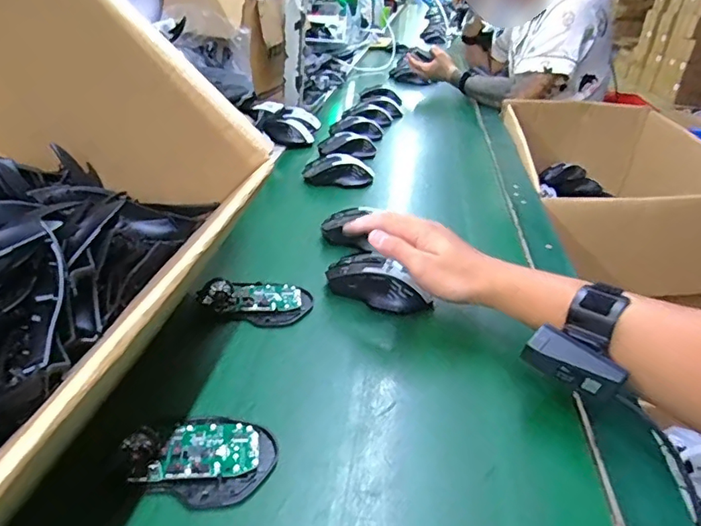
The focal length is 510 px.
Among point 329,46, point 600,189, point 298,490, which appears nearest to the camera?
point 298,490

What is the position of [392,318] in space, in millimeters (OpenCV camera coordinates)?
(43, 57, 533)

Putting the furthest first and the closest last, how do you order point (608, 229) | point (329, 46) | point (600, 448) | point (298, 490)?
point (329, 46) → point (608, 229) → point (600, 448) → point (298, 490)

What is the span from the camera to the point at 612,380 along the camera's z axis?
392mm

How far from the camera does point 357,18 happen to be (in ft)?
6.585

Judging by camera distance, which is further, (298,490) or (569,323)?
(569,323)

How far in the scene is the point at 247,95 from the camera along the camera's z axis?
83.4cm

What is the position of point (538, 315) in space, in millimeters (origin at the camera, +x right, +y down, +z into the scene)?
(164, 46, 462)

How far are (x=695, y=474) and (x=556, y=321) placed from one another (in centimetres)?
37.7

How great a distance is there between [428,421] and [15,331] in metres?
0.315

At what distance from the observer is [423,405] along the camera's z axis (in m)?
0.435

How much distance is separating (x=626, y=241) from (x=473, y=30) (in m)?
0.977

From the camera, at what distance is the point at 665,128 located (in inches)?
48.36

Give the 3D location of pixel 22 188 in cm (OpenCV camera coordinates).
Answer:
(-27.8, -6.3, 41.5)

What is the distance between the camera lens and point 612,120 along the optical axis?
1.267m

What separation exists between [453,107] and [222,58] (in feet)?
2.128

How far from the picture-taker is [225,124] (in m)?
0.458

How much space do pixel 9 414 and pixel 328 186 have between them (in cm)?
60.8

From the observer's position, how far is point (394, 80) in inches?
68.14

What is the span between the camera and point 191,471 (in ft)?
1.119

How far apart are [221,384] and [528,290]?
0.280 meters

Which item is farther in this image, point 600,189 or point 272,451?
point 600,189
